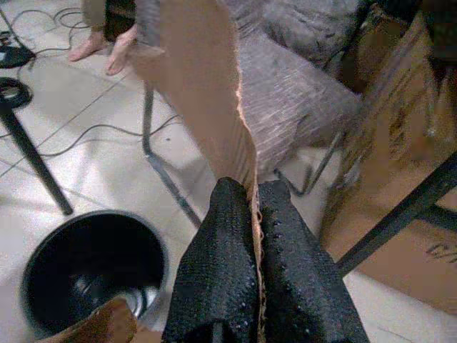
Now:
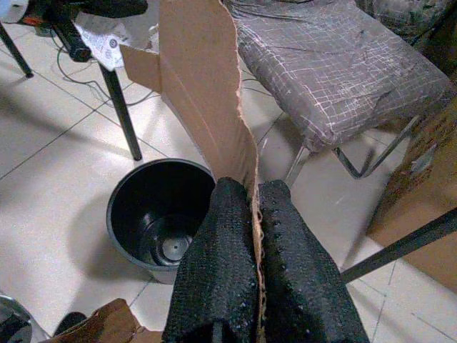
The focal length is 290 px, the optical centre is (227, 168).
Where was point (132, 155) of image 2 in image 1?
[61, 209]
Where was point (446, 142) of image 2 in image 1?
[368, 153]
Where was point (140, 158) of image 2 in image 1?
[71, 212]
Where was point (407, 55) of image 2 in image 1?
[319, 79]
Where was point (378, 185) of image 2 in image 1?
[320, 200]
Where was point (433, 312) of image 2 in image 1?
[389, 317]
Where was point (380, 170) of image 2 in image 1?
[319, 185]
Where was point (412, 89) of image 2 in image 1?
[327, 110]
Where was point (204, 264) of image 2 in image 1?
on the gripper
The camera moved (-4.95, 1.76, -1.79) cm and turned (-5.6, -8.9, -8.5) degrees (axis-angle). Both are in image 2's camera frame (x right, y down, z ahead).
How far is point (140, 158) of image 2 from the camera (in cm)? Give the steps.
Same point in image 1: (71, 212)
Lens distortion: small
Without the rotation = (71, 212) rotated by (5.6, 8.9, 8.5) degrees = (123, 163)
Shift in x = 123 - 140 = -17 px
Pixels from centre = 123 - 227 = -104 px
Depth = (focal length × move right - pixels from centre × move ahead) / shift = (290 × (-4.95) - (-104) × (-1.79)) / (-17) = (-1435.5 - 186.16) / (-17) = -1621.66 / (-17) = 95.4 cm
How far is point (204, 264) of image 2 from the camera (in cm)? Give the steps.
Same point in image 1: it moves with the camera, so can't triangulate
Depth ≈ 6.0 cm
